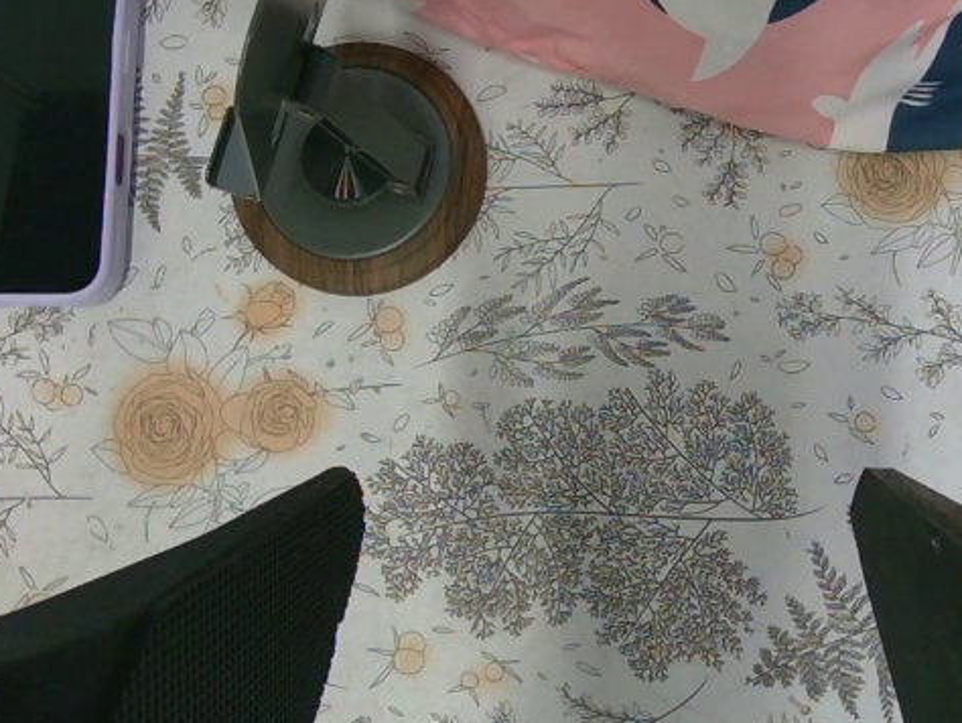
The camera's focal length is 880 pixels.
Robot hand: nearer to the phone stand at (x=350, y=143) or to the cloth at (x=875, y=17)? Answer: the phone stand
